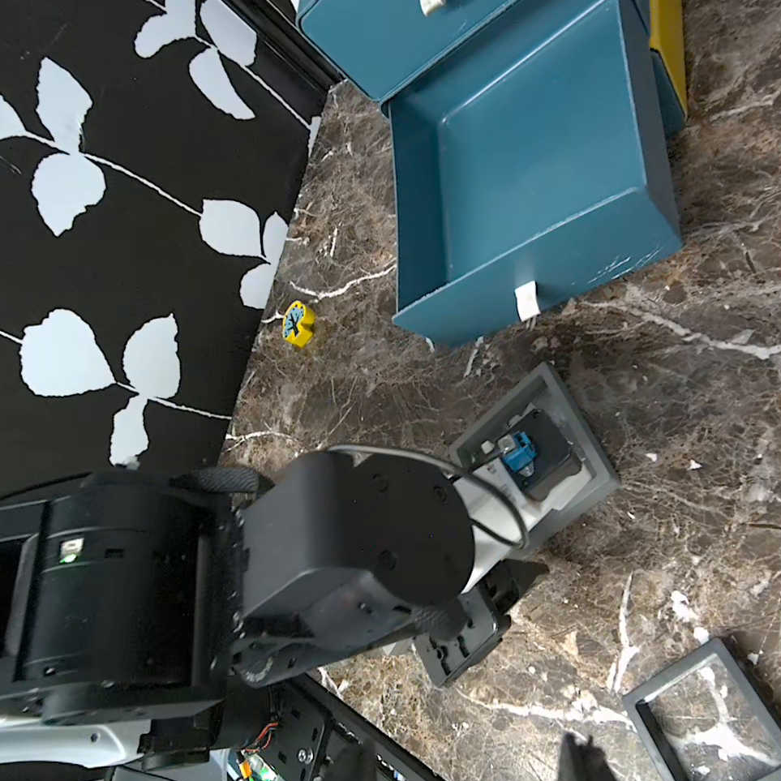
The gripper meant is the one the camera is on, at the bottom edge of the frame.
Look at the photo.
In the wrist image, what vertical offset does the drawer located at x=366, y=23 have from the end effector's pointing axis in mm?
164 up
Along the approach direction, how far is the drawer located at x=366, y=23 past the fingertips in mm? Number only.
371
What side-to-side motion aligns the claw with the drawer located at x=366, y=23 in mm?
64 to the left
